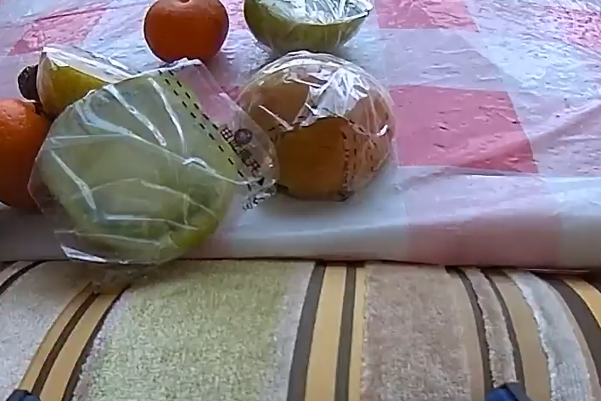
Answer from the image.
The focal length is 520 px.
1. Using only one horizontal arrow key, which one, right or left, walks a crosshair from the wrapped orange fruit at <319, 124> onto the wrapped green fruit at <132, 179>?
Left
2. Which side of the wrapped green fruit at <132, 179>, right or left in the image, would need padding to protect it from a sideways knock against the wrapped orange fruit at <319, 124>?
Right
